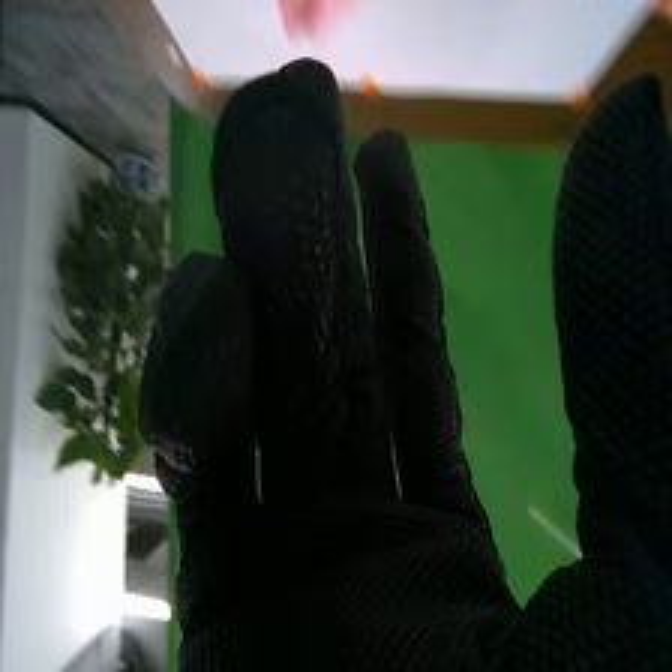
**Question:** How far away from the viewer does the spot at pixel (34, 121) sit in m? Use a full sentence.
**Answer:** The spot at pixel (34, 121) has a depth from the camera of 2.2 m.

**Question:** Where along the depth axis is the spot at pixel (82, 382), counting from the camera in m? Use a full sentence.
**Answer:** The image puts the spot at pixel (82, 382) at a depth of 2.5 m.

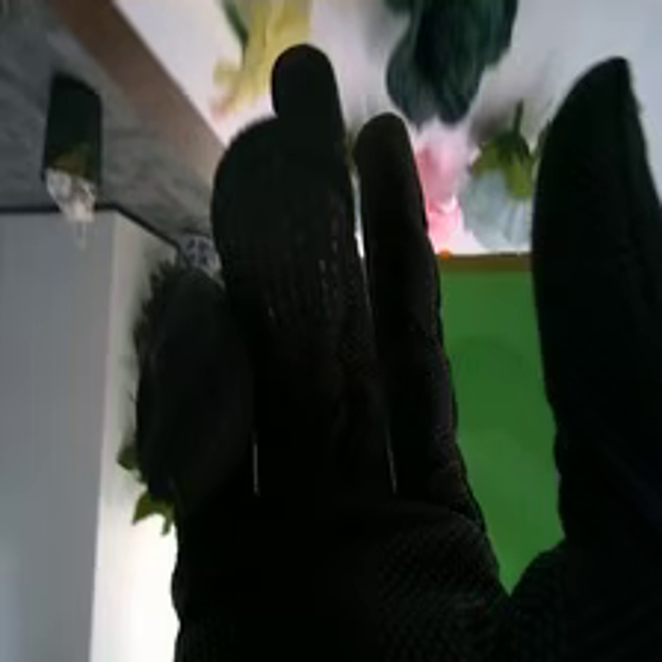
**Question:** How far away from the viewer does the spot at pixel (140, 515) sit in m? Use a full sentence.
**Answer:** The spot at pixel (140, 515) has a depth from the camera of 2.7 m.

**Question:** Where along the depth axis is the spot at pixel (54, 314), counting from the camera in m? Use a full sentence.
**Answer:** The image puts the spot at pixel (54, 314) at a depth of 2.6 m.

